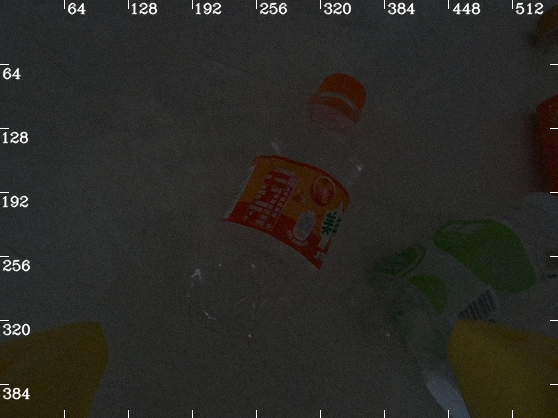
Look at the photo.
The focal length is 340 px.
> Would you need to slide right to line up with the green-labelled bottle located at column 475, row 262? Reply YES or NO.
YES
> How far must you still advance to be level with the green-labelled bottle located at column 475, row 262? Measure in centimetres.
9.0
